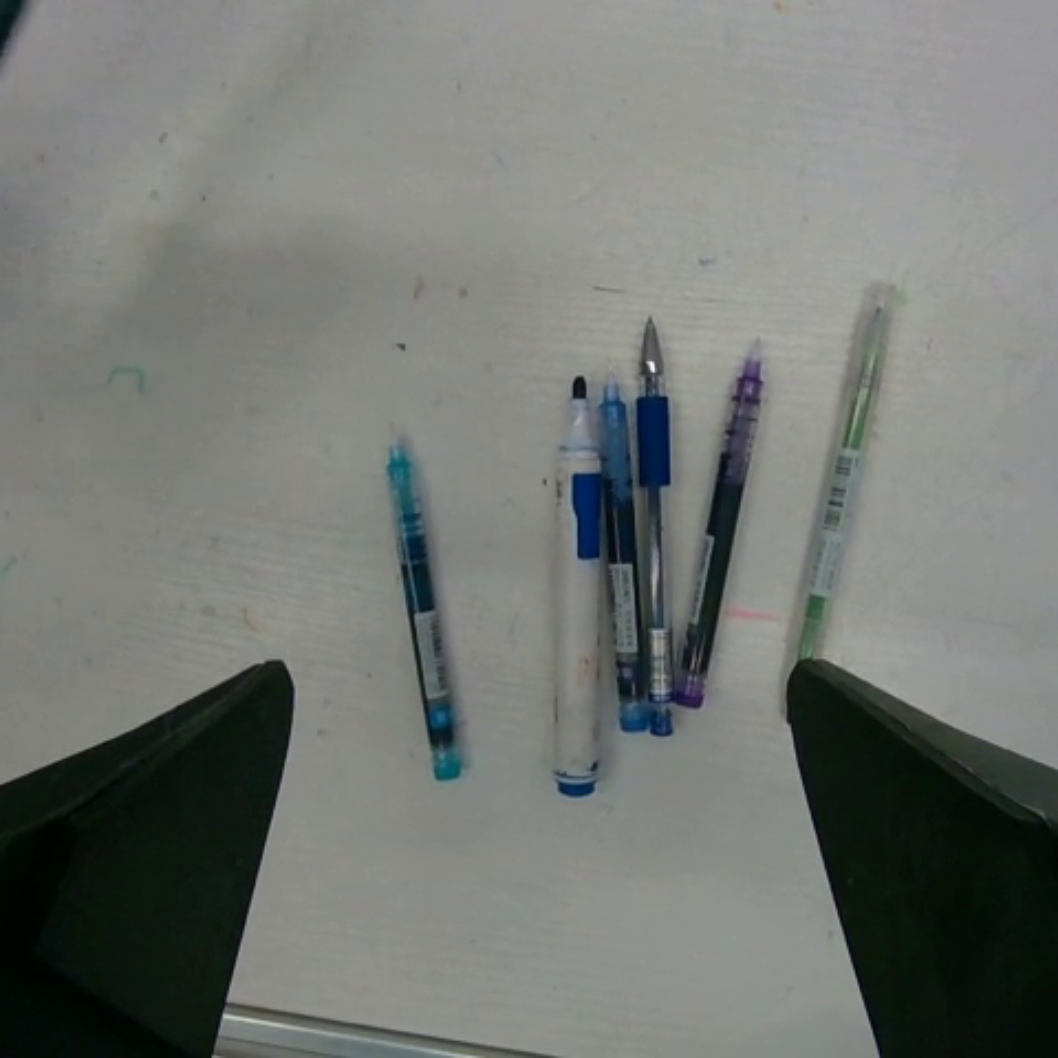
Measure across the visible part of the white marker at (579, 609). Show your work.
Actual span ~ 13.9 cm
Endpoints: (579, 375), (579, 796)
Apparent span = 796 - 375 = 421 px
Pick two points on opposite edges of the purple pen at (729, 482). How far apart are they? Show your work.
Actual span ~ 12.0 cm
Endpoints: (686, 707), (756, 348)
Apparent span = sqrt((756 - 686)**2 + (707 - 348)**2) = 366 px
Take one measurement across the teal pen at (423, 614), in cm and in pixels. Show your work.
Actual span ~ 11.7 cm
Endpoints: (396, 441), (450, 778)
Apparent span = sqrt((450 - 396)**2 + (778 - 441)**2) = 341 px
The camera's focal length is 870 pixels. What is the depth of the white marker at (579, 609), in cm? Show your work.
Distance = focal length * actual span / apparent span = 870 * 13.9 / 421 = 28.7 cm
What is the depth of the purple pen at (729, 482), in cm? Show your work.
Distance = focal length * actual span / apparent span = 870 * 12.0 / 366 = 28.5 cm
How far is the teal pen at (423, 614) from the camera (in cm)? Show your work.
Distance = focal length * actual span / apparent span = 870 * 11.7 / 341 = 29.9 cm
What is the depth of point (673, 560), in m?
0.291
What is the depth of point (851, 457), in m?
0.277
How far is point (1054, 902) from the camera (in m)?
0.073
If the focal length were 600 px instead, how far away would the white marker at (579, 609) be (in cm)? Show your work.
Distance = focal length * actual span / apparent span = 600 * 13.9 / 421 = 19.8 cm
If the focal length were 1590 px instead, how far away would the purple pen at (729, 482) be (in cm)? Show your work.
Distance = focal length * actual span / apparent span = 1590 * 12.0 / 366 = 52.1 cm
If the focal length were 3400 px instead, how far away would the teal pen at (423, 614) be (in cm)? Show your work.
Distance = focal length * actual span / apparent span = 3400 * 11.7 / 341 = 116.7 cm
